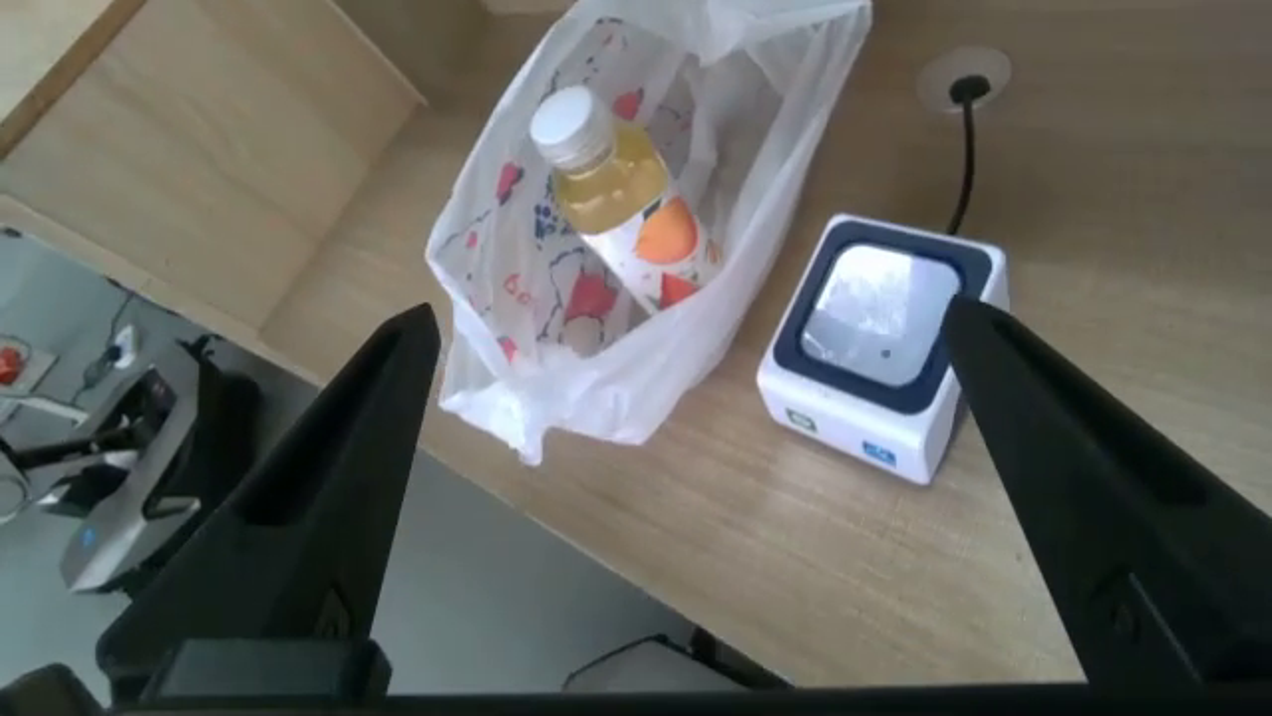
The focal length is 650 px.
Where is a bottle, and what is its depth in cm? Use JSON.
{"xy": [621, 201], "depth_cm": 34.7}
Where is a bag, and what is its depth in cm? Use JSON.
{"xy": [722, 70], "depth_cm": 47.3}
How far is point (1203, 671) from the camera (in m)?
0.066
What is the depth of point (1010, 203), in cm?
39.1
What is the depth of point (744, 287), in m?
0.377
